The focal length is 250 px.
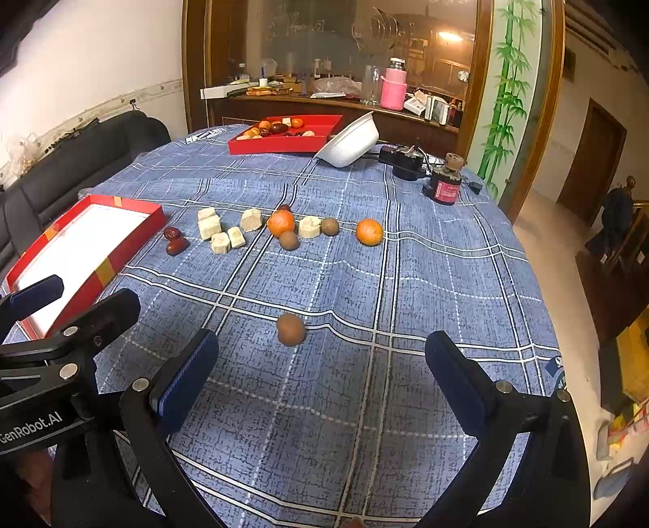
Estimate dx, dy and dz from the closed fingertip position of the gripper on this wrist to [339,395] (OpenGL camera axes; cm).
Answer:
(1.3, -6.0, -3.8)

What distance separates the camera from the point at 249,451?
0.130 m

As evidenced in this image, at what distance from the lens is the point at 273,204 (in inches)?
14.03

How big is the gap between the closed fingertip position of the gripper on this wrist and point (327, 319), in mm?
90

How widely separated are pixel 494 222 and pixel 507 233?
30 millimetres

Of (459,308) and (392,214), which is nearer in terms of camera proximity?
(459,308)

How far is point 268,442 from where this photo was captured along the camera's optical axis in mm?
137

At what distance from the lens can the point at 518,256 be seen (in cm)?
26.9

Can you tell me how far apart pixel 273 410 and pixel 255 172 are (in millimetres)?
410

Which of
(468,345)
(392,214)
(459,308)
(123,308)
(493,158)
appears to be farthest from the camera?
(493,158)

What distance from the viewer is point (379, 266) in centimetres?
27.4

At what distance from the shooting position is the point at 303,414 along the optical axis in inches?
6.08

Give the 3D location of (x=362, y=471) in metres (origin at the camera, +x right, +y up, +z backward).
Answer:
(0.028, -0.139, -0.124)

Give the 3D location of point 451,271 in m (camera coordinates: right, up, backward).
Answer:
(0.157, -0.007, -0.273)

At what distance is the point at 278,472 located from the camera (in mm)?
120

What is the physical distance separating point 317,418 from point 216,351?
0.328ft

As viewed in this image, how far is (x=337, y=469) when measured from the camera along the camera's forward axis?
12.5cm

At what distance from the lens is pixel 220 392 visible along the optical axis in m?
0.161

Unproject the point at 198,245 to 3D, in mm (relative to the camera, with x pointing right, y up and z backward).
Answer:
(-151, 23, -280)

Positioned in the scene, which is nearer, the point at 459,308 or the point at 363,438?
the point at 363,438

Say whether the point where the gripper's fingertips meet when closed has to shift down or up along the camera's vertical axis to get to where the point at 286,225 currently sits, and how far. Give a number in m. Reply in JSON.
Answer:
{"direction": "up", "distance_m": 0.082}

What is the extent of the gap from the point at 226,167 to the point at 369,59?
30.03 inches

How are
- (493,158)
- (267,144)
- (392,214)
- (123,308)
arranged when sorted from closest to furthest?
(123,308), (392,214), (267,144), (493,158)

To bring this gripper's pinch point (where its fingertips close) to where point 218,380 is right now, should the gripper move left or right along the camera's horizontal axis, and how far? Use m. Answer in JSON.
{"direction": "left", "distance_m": 0.082}

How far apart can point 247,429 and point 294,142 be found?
500 millimetres

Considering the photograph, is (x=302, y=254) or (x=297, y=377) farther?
(x=302, y=254)

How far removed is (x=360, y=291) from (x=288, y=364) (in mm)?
103
